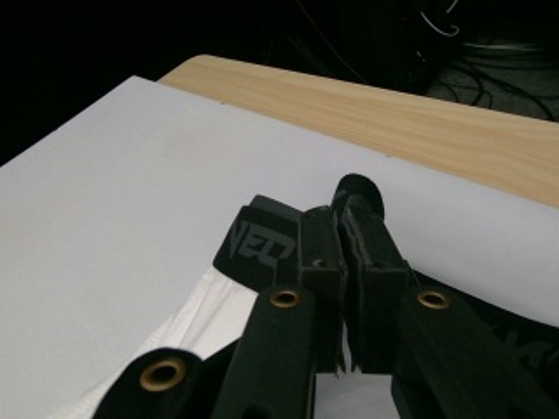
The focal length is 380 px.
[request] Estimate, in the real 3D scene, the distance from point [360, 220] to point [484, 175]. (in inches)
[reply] It comes to 8.1in.
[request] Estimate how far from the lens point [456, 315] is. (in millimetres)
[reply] I'd say 64mm.
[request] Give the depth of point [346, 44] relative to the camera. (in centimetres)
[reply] Approximately 130.1cm.
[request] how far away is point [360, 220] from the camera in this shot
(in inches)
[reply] Roughly 3.8in from the viewpoint.
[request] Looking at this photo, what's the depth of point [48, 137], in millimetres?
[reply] Approximately 477mm.
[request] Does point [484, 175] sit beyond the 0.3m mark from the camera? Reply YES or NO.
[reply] NO.
